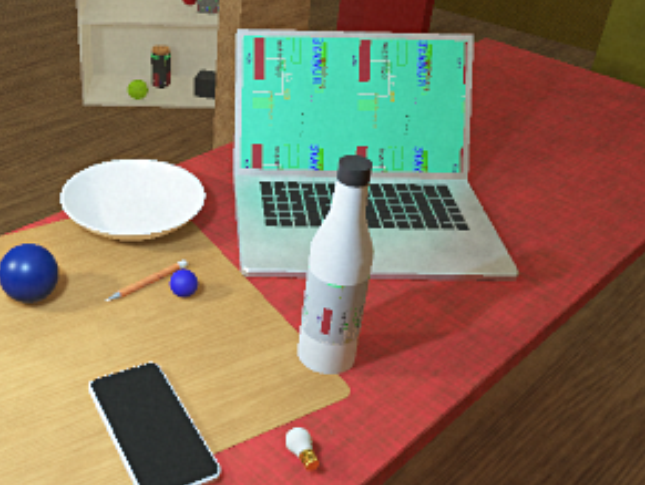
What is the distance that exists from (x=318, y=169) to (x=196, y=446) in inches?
20.36

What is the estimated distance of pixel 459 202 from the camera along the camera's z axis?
3.631 feet

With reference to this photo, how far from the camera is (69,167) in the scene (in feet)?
7.588

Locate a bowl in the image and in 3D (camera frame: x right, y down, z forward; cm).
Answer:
(131, 198), at (-25.7, -6.0, 104.0)

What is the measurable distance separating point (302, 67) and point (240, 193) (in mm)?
202

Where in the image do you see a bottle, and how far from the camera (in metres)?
(338, 273), 0.745 metres

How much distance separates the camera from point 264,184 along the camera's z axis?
3.572 ft

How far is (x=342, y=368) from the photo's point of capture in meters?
0.819

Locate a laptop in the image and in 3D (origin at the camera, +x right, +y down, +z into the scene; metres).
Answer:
[377,118], at (0.077, -0.176, 1.131)

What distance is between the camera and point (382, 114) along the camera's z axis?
1131 mm

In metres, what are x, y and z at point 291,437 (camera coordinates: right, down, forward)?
(-0.029, 0.175, 0.717)

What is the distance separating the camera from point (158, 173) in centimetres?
106.1

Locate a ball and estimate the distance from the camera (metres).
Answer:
(27, 273), 0.806 metres

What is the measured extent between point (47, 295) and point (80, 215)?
0.166 m

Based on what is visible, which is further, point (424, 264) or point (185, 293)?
point (424, 264)

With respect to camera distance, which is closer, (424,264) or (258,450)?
(258,450)

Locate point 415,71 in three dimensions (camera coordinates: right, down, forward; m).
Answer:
(0.129, -0.241, 1.134)

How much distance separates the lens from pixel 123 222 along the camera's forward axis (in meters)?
0.991

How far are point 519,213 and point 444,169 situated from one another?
4.65 inches

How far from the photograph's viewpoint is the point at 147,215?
1009mm
